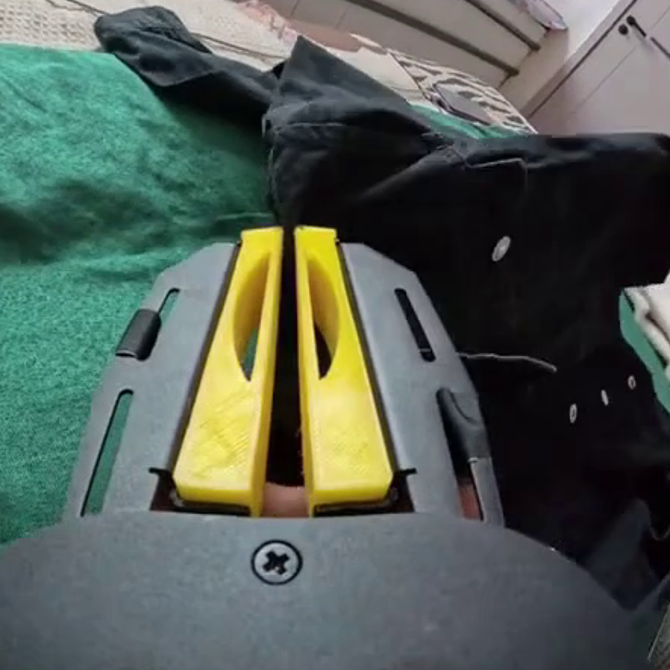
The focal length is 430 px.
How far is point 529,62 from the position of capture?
1.952m

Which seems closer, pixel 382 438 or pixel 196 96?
pixel 382 438

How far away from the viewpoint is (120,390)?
7.7 cm

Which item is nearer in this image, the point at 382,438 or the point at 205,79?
the point at 382,438

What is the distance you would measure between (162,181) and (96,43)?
18.9cm

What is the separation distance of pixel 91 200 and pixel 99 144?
0.146 feet

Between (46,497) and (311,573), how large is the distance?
158mm

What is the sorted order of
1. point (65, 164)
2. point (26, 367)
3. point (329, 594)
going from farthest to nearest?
point (65, 164), point (26, 367), point (329, 594)

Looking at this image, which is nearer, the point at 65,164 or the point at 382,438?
the point at 382,438

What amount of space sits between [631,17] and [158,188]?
2.551 metres

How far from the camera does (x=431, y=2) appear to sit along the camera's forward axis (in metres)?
1.227

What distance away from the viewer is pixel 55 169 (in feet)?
0.669

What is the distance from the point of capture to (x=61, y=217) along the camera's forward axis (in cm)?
20.1

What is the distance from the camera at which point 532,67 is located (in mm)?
1952

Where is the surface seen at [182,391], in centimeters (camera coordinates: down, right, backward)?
(1.1, -2.8, -7.7)

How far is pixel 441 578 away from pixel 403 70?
0.769 metres

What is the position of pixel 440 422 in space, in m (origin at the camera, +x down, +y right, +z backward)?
(0.017, 0.020, -0.080)

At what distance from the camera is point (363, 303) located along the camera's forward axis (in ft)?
0.320

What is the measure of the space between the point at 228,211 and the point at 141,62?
0.147 metres

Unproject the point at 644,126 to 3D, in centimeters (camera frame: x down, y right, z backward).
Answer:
(-95.5, 164.0, -169.9)

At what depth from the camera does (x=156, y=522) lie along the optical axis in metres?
0.056

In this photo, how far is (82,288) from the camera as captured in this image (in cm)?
20.4

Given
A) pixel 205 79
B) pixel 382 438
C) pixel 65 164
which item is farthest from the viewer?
pixel 205 79
